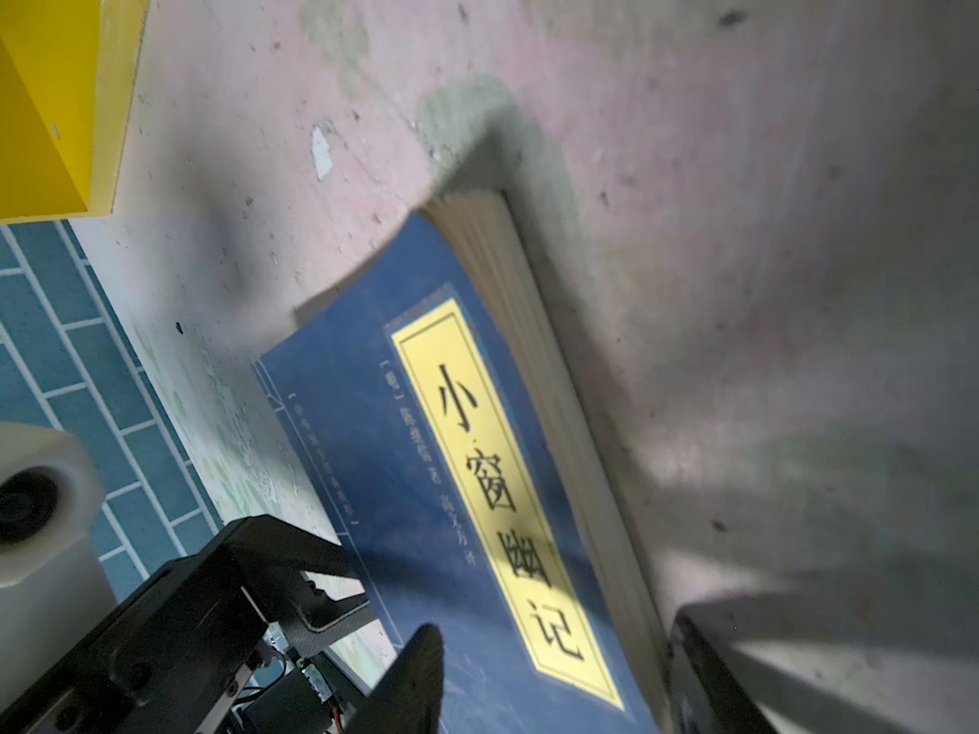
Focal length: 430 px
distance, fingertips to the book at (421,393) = 57mm.
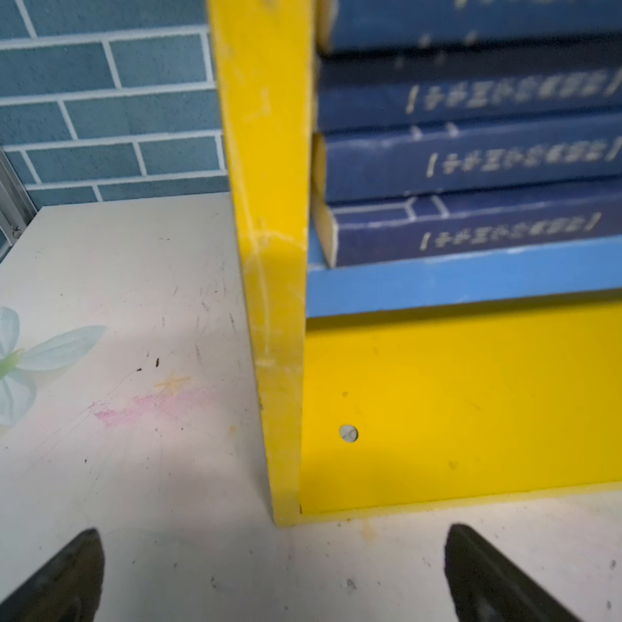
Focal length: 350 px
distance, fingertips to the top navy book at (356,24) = 101mm.
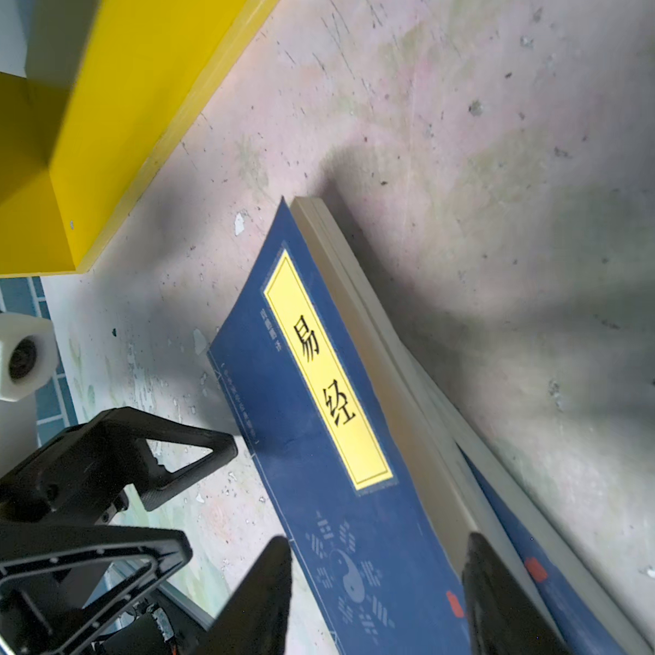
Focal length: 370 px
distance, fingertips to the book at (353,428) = 48mm.
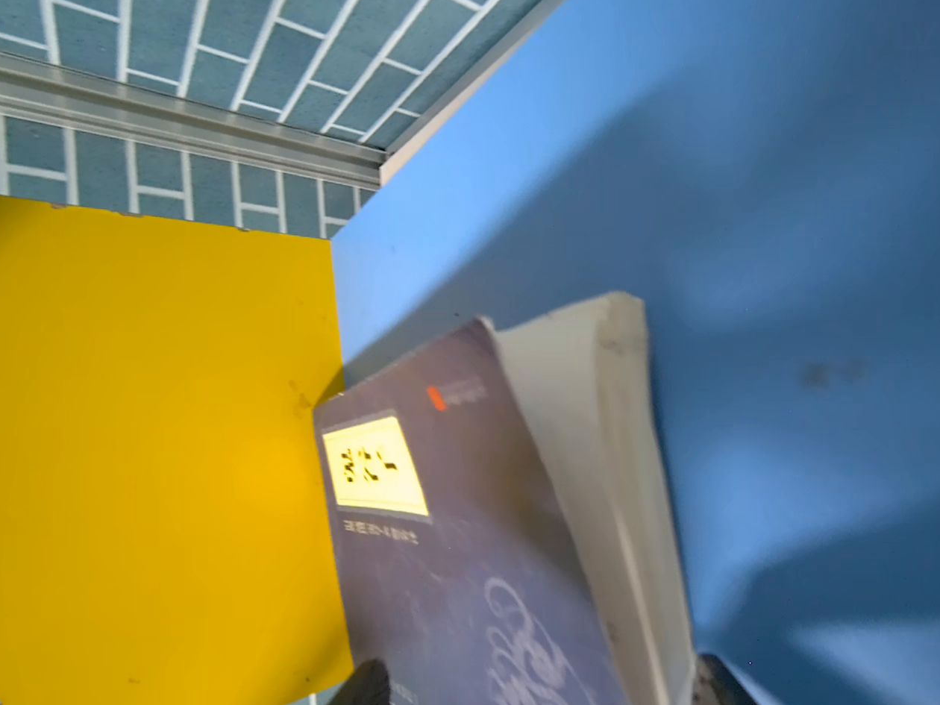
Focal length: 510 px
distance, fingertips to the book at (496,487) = 40mm.
